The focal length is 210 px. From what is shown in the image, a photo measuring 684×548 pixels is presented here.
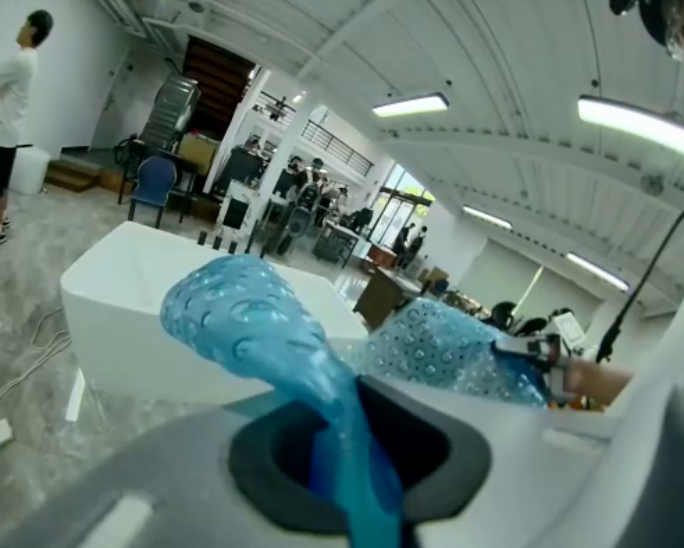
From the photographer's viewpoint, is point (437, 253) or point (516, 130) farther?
point (437, 253)

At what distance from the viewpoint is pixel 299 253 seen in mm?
4046

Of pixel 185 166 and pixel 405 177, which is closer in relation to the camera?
pixel 185 166

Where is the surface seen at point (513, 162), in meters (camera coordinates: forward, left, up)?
(2.230, -2.390, 1.579)

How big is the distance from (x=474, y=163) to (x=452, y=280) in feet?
12.020

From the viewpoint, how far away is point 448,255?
19.544 feet

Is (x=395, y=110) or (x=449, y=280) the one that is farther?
(x=449, y=280)

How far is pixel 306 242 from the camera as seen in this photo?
461.0cm

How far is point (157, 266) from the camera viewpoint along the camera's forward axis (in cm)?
82.8

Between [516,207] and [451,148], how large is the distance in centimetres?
184.9

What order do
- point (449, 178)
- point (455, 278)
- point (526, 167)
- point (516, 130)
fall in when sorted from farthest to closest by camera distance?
point (455, 278)
point (449, 178)
point (526, 167)
point (516, 130)

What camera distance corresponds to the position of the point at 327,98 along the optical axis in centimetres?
298.6

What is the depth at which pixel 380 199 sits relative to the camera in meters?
6.495

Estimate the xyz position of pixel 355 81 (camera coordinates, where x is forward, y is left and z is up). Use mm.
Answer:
(2425, -180, 2811)

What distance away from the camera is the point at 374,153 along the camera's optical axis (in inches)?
261.09

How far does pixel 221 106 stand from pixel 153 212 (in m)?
2.673

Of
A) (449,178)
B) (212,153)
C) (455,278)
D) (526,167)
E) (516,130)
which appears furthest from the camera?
(455,278)

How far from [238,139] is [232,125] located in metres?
1.470

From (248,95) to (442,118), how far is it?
3064 mm

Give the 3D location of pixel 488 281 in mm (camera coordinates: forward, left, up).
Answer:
(5424, -4310, -218)

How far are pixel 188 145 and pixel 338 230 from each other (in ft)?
9.932

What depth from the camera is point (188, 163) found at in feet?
7.483

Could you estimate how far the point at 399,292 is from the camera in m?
2.102
